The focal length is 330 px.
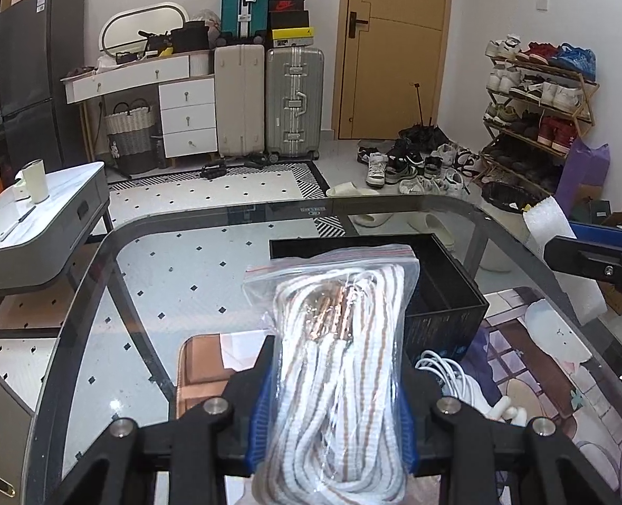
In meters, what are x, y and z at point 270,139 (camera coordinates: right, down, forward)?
(-0.252, -0.692, 1.895)

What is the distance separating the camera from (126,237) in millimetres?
475

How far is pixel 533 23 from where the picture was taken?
4.057 feet

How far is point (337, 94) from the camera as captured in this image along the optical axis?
2.230m

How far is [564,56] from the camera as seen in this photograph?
3.117ft

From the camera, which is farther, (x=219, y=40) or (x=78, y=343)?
(x=219, y=40)

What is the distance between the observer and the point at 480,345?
28.9 centimetres

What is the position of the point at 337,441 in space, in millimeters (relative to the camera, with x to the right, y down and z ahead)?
(7, 54, 81)

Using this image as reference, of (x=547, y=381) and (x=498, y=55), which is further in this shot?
(x=498, y=55)

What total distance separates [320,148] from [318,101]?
1.447 ft

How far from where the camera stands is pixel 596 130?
1060 mm

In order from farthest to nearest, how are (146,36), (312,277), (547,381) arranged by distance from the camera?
(146,36) → (547,381) → (312,277)

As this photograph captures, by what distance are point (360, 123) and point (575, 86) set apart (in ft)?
5.409

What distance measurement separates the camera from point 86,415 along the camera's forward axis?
8.86 inches

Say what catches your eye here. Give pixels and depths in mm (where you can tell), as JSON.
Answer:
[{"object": "glass table", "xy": [178, 279]}, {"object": "foam", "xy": [579, 293], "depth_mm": 147}, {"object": "printed mat", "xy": [547, 385], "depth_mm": 238}, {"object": "low white table", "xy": [19, 237]}, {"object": "open black box", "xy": [447, 300], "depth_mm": 299}]

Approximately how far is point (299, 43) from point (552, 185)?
1.620 meters

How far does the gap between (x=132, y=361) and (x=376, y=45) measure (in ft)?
8.217

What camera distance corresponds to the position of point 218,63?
1.555 meters
